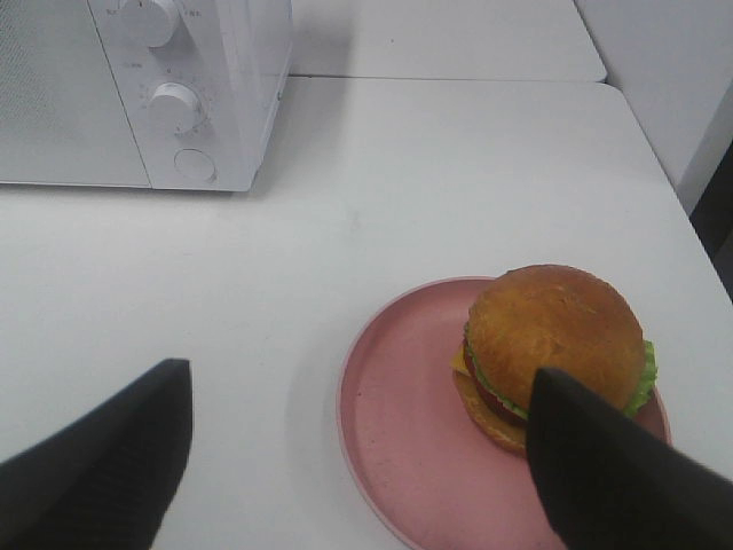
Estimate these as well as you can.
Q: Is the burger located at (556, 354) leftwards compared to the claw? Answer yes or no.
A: no
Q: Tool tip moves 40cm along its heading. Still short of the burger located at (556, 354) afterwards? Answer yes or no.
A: no
